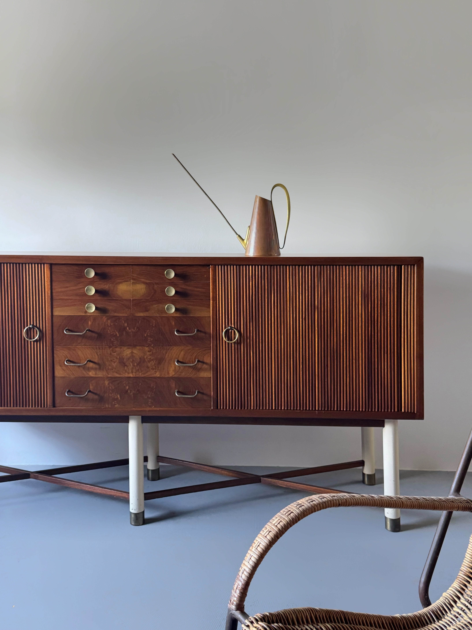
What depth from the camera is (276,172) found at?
7.23 feet

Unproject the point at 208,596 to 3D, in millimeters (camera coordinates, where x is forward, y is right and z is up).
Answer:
(1306, -76, -780)

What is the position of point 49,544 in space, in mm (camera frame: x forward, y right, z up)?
(1577, -624, -769)

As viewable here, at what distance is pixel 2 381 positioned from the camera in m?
1.70

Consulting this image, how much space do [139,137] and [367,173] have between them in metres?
1.08

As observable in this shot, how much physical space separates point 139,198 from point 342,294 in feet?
3.76

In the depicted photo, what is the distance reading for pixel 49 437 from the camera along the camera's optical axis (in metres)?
2.31

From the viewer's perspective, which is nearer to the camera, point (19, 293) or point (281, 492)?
point (19, 293)

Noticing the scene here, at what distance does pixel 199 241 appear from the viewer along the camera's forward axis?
2234 mm

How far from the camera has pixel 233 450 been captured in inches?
90.6

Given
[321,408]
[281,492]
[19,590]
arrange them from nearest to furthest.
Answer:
[19,590] < [321,408] < [281,492]

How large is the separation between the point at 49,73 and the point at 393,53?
5.21 ft

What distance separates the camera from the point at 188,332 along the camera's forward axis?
167cm

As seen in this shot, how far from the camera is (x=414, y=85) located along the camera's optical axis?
83.5 inches

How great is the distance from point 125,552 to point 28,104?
2.01 meters

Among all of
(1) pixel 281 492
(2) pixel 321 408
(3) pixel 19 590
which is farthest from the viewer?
(1) pixel 281 492

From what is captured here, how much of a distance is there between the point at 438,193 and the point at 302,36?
945 mm

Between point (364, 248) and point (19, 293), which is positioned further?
point (364, 248)

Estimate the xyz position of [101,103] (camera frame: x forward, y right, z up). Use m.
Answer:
(2.22, -0.64, 1.00)

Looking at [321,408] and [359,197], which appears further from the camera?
[359,197]

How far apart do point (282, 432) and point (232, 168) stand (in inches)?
50.5

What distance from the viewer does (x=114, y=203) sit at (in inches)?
88.8

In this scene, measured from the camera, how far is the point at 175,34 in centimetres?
217
